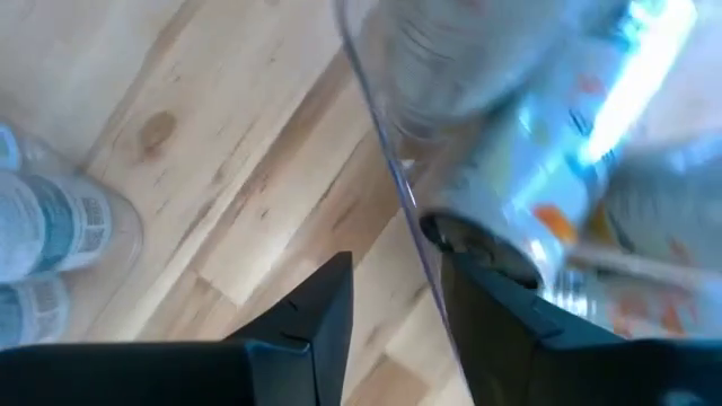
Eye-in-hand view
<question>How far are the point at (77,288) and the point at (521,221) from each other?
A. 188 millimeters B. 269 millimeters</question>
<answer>B</answer>
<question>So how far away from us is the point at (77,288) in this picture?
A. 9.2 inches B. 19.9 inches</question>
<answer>A</answer>
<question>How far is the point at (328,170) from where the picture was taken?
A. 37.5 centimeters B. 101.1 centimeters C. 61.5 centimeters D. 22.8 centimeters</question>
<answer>D</answer>
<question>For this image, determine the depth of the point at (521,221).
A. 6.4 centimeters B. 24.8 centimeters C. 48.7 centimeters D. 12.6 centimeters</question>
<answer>D</answer>
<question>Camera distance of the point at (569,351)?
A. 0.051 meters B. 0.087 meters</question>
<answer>A</answer>
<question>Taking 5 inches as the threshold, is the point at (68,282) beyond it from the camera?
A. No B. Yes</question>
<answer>B</answer>
